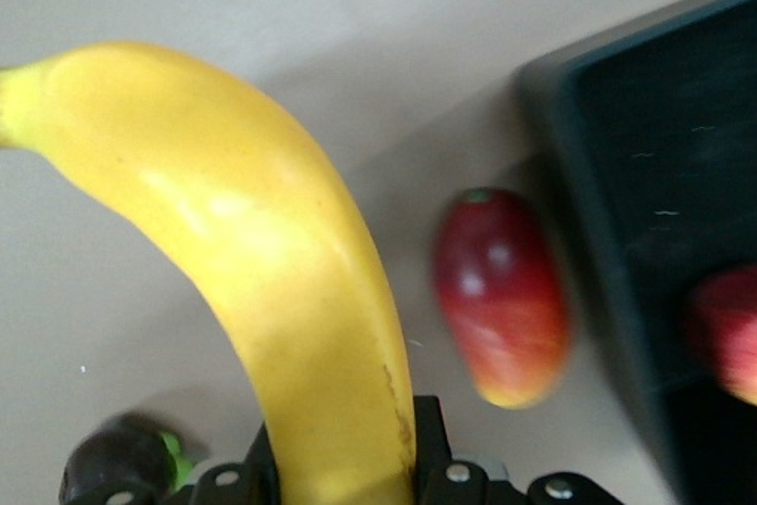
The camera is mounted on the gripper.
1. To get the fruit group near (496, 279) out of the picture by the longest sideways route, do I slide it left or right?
left
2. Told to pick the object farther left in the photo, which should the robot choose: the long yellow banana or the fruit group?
the long yellow banana
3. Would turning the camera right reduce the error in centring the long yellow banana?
no
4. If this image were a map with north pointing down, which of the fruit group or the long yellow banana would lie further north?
the fruit group
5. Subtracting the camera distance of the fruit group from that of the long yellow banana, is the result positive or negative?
negative
